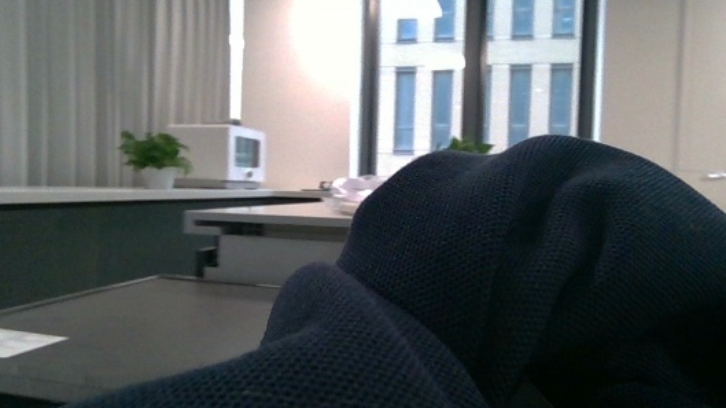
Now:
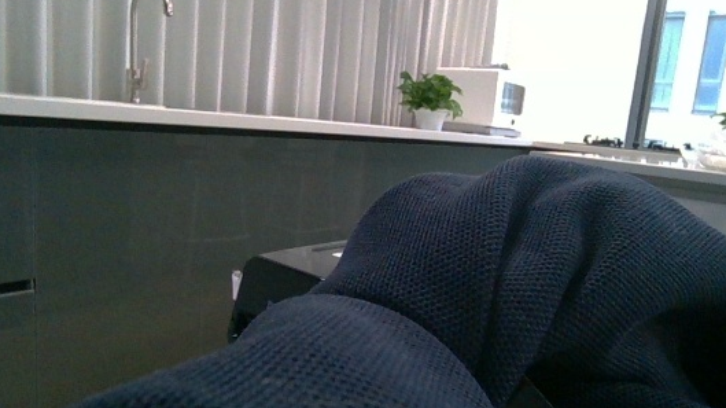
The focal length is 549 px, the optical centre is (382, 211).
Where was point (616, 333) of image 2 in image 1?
on the gripper
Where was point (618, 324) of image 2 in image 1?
on the gripper
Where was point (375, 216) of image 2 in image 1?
on the gripper
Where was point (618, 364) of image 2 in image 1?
on the gripper
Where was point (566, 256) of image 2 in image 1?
on the gripper
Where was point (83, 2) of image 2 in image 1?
out of view
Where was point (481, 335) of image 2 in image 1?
on the gripper
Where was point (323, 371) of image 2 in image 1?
on the gripper
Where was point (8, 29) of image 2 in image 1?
out of view
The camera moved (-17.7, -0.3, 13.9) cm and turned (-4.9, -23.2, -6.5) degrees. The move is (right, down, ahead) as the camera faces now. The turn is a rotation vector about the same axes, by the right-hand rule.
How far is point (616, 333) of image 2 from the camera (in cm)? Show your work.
Match in image 1: it moves with the camera, so can't triangulate
Estimated depth ≈ 8.3 cm
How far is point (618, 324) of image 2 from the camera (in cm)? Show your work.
Match in image 1: it moves with the camera, so can't triangulate
Estimated depth ≈ 8.3 cm
